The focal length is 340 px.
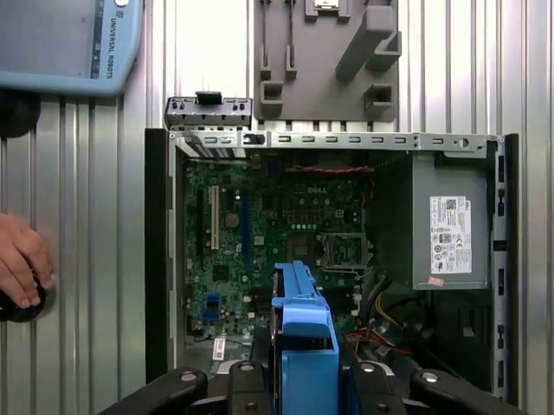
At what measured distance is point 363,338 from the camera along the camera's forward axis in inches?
17.52

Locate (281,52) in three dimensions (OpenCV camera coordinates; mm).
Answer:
(7, -227, 484)

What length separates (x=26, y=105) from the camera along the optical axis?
1.521 ft

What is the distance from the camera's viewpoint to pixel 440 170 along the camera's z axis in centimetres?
34.2

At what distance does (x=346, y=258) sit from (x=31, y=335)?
0.454 m

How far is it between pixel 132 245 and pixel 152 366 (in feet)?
0.708

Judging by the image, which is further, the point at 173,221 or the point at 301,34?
the point at 301,34

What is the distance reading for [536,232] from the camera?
51.6cm

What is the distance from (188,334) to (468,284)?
0.351 m

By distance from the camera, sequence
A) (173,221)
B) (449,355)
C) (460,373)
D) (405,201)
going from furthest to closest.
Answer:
(449,355) → (460,373) → (405,201) → (173,221)

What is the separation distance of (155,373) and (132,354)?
0.666ft

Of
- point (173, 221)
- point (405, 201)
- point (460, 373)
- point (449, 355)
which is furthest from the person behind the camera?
point (449, 355)

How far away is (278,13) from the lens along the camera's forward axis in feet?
1.586

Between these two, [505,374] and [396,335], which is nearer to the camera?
[505,374]

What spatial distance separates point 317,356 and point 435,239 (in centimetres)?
26.3

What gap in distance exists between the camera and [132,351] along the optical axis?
48.2cm

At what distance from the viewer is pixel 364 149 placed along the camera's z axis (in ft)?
1.058

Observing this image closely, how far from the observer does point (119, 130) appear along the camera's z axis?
0.481 m

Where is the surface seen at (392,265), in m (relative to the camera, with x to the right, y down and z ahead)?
(0.133, 0.062, 0.392)

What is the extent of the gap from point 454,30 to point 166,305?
552mm

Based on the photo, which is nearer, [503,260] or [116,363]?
[503,260]

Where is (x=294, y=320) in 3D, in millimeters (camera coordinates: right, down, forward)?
(7, 40, 127)

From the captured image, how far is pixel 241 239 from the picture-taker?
0.470 meters
